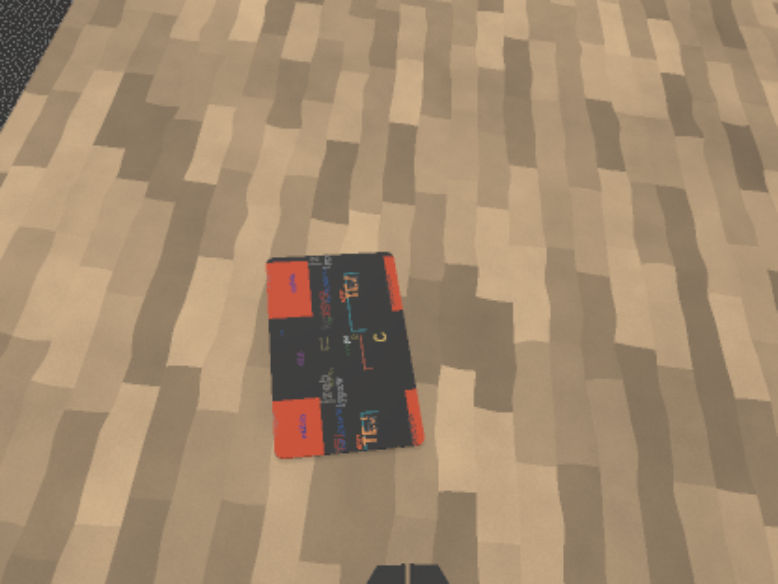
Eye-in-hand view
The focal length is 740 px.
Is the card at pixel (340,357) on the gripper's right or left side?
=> left
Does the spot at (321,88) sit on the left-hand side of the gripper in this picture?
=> yes
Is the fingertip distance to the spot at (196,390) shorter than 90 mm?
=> no
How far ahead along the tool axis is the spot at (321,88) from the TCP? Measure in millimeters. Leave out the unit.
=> 239
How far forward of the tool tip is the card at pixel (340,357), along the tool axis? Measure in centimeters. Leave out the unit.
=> 12.6
